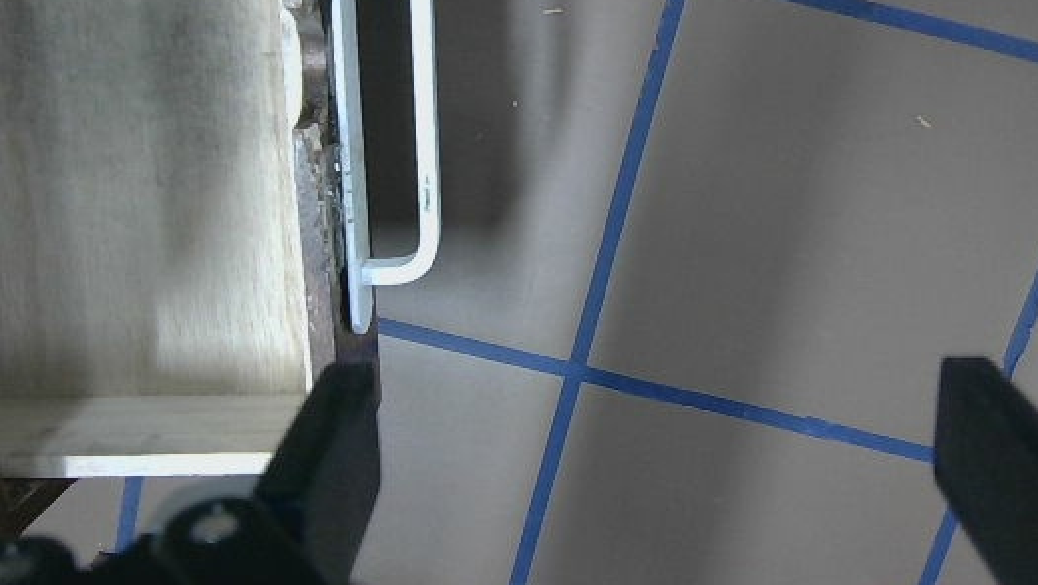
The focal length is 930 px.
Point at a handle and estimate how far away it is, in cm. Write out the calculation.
Pixel: (368, 271)
Edges: (333, 53), (434, 48)
Apparent span = sqrt((434 - 333)^2 + (53 - 48)^2) = 101 px
True span ≈ 3.6 cm
Distance = focal length * true span / apparent span = 930 * 3.6 / 101 = 33.1 cm
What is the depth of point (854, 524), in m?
0.552
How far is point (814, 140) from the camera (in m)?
0.500
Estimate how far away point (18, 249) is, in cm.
38.8
